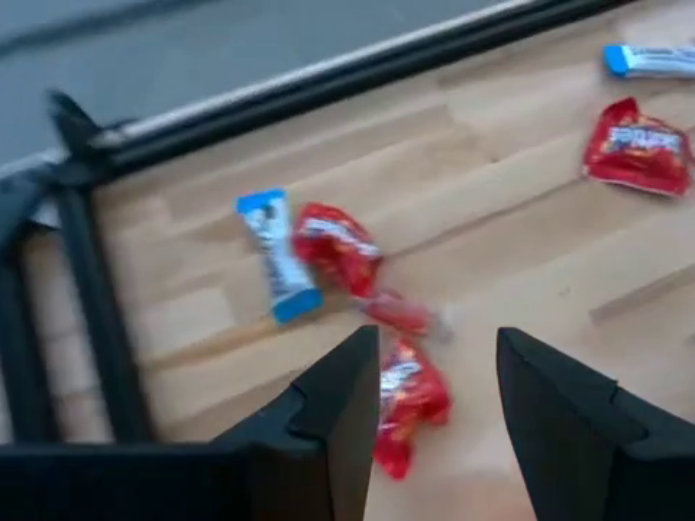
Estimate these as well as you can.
Edge to edge, the small red packet at (640, 158) spans 8 cm.
The camera sees the small red packet at (640, 158) at a depth of 35 cm.
distance from the small red packet at (640, 158) to the red candy packet at (414, 391) is roughly 24 cm
Looking through the camera, the red candy packet at (414, 391) is about 29 cm away.
